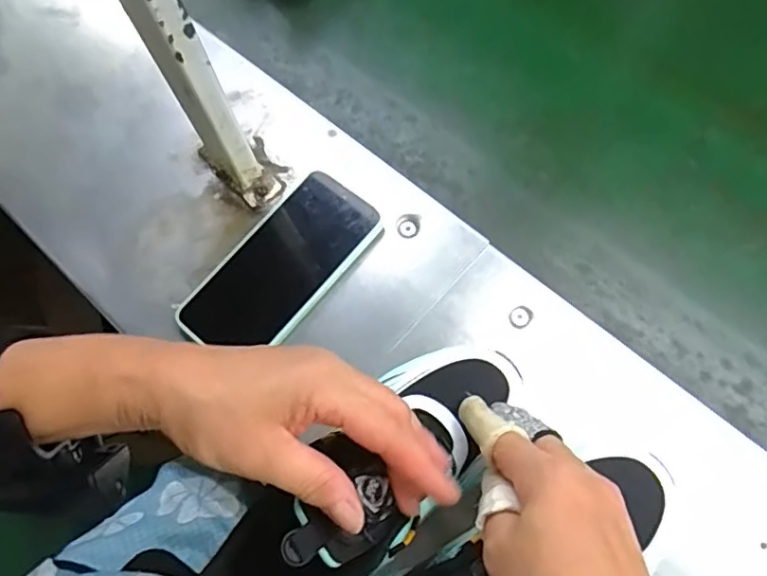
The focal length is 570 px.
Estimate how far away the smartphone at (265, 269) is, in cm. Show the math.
Edge pixels: (347, 187), (200, 343)
Actual size across the line of sight ≈ 16.1 cm
Size in pixels = √((347 - 200)² + (343 - 187)²) = 214 px
Depth = focal length × actual size / size in pixels = 570 × 16.1 / 214 = 42.9 cm
